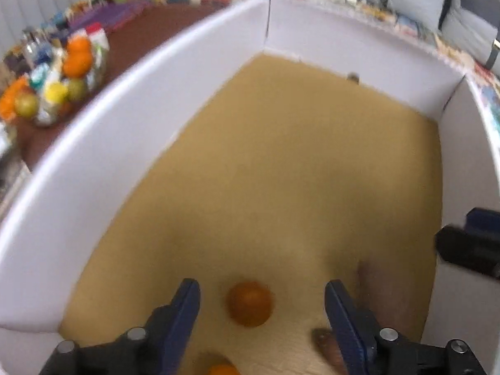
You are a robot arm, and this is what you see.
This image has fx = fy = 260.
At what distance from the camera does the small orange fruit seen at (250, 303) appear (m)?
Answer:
0.165 m
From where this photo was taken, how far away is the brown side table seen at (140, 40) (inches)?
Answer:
19.7 in
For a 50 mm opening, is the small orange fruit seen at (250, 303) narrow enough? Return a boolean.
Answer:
True
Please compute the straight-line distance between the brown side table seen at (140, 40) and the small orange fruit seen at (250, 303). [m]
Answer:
0.701 m
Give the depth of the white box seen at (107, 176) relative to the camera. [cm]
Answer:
17.4 cm
